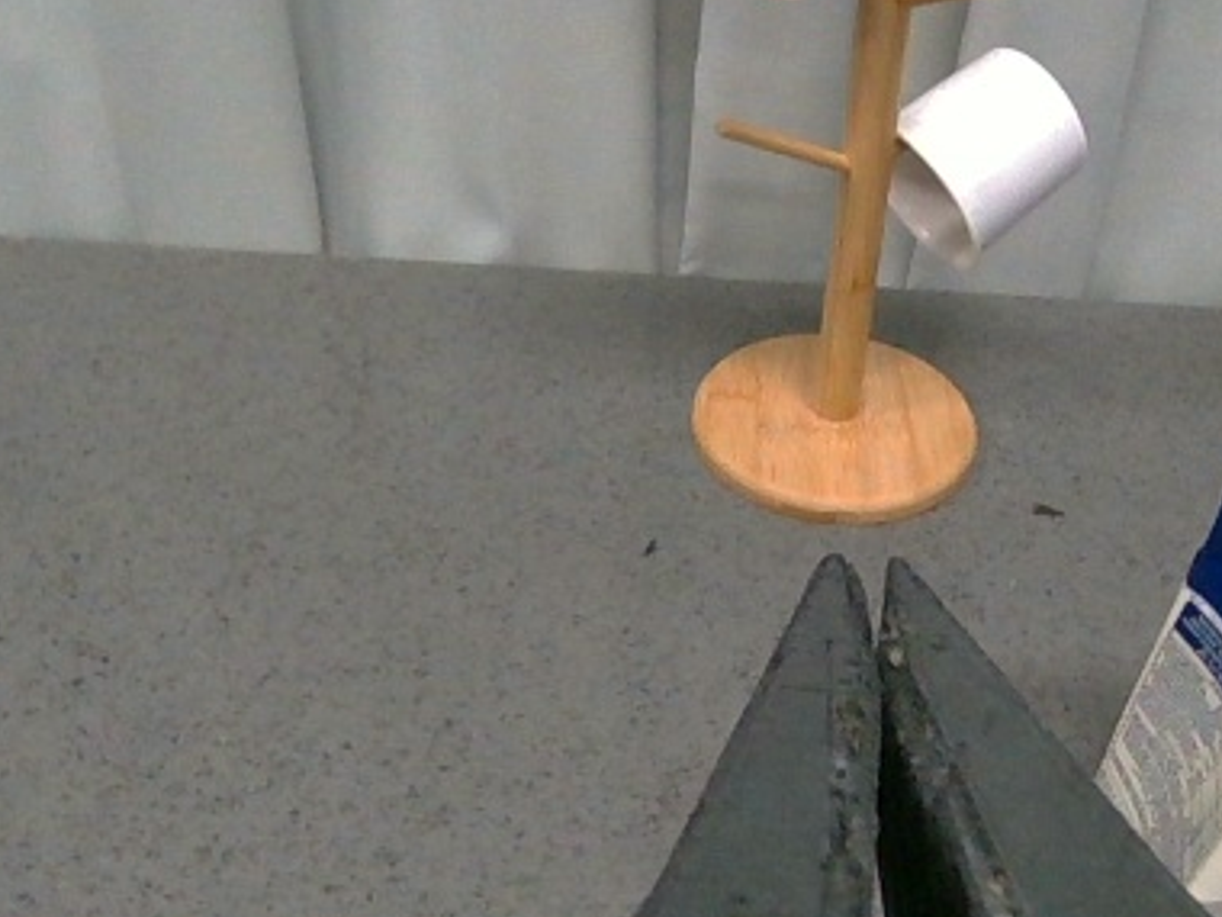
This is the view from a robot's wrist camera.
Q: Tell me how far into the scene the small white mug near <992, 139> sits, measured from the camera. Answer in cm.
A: About 50.7 cm
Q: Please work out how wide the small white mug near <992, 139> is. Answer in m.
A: About 0.062 m
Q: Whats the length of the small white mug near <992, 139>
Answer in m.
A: About 0.089 m
